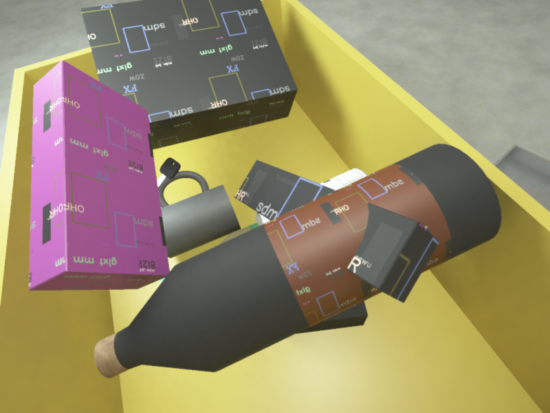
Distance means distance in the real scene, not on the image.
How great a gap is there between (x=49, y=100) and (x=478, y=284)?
41.6 cm

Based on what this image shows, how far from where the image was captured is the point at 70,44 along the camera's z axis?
828mm

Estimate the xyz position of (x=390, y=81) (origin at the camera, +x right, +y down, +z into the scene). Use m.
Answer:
(0.122, -0.131, 0.333)

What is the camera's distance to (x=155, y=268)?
0.845 ft

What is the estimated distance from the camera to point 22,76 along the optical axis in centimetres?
41.6

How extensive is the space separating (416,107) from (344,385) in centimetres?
28.6

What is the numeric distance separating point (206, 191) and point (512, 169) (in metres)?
0.434

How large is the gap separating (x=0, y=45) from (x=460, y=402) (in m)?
1.251

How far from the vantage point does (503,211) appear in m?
0.250

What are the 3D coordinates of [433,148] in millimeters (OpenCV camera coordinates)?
(125, -46, 249)

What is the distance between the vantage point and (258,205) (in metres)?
0.312

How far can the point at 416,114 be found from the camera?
0.985 feet

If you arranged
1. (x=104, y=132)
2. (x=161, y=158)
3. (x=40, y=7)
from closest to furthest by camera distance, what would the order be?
(x=104, y=132)
(x=161, y=158)
(x=40, y=7)

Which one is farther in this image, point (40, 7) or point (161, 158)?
point (40, 7)

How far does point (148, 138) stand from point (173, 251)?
147 mm

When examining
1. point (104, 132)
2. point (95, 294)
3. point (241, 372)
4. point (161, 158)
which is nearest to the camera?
point (104, 132)

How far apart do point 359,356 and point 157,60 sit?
0.405 metres

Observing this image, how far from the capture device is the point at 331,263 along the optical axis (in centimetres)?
21.4

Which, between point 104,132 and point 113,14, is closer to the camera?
point 104,132

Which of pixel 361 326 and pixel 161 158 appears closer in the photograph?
pixel 361 326

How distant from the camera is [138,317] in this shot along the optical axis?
0.238 metres

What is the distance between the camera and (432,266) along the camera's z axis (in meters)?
0.237

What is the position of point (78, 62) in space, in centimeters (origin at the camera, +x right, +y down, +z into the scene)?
(-27.2, -20.0, 44.0)
